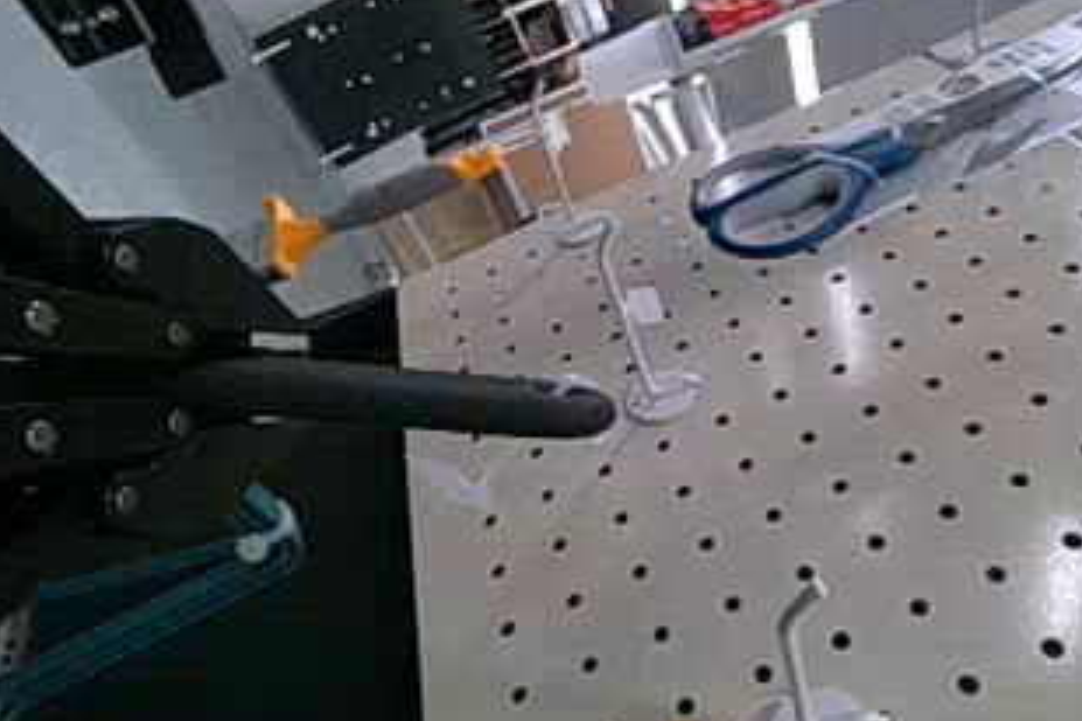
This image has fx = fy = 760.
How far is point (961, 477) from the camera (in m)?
0.287
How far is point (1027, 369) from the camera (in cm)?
31.2
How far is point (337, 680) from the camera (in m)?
0.331
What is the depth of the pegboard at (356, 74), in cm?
443.5
